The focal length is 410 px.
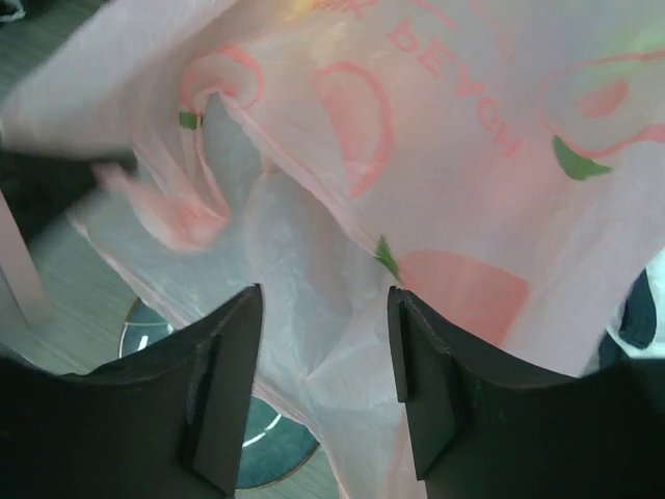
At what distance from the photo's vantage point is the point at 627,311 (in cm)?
29.5

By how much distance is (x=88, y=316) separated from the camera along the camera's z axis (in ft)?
1.380

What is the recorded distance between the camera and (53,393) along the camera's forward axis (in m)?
0.044

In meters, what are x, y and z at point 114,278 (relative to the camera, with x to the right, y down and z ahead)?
(-0.222, 0.029, 0.409)

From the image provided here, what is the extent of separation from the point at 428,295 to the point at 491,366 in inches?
4.87

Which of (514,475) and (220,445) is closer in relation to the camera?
(514,475)

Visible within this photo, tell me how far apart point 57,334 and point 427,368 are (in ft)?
1.524

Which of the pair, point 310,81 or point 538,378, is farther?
point 310,81

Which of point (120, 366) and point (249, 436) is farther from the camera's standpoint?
point (249, 436)

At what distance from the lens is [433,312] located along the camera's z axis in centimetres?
11.7

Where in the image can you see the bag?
(344,344)

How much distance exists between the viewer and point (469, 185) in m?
0.207

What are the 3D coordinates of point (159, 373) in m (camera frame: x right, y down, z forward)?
(-0.029, 0.021, 0.068)

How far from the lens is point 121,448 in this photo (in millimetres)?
57

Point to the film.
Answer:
(301,260)

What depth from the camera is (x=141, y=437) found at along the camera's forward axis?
59mm

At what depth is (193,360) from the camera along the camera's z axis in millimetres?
81

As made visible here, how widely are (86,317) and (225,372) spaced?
0.397 metres
